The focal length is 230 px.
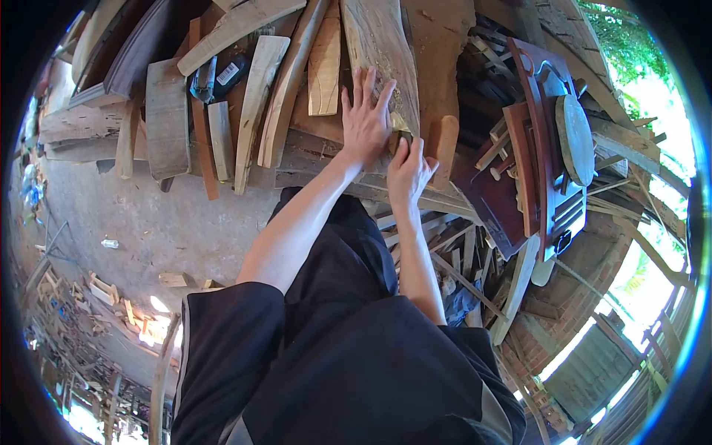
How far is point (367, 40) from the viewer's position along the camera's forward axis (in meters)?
0.344

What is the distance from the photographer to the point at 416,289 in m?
0.430

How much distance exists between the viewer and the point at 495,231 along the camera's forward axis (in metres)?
0.690

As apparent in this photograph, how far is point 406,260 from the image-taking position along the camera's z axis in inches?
17.25

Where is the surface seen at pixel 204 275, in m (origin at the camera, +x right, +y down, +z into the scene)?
(-1.229, 0.382, 1.503)

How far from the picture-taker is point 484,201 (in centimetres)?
64.7

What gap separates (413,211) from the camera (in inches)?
17.06

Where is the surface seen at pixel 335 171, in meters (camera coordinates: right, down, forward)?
(-0.037, -0.096, 0.381)

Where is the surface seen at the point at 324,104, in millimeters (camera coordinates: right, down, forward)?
(-67, -249, 410)

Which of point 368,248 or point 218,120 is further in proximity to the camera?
point 368,248

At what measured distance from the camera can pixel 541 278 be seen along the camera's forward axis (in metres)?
1.740

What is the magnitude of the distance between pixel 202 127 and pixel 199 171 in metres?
0.107

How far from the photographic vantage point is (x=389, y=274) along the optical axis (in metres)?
0.540

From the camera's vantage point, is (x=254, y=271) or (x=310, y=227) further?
(x=310, y=227)

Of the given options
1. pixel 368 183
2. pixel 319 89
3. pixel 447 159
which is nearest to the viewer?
pixel 319 89

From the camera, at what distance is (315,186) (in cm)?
36.5

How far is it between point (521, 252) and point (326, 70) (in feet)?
4.967

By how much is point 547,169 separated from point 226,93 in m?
0.825

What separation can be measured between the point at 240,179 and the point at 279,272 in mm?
284

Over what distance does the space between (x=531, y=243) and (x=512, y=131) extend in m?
1.031

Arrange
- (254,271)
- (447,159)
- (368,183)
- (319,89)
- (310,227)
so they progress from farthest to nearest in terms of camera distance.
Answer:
(368,183)
(447,159)
(319,89)
(310,227)
(254,271)

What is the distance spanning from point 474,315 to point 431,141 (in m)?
1.835

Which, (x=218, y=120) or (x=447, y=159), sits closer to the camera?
(x=218, y=120)
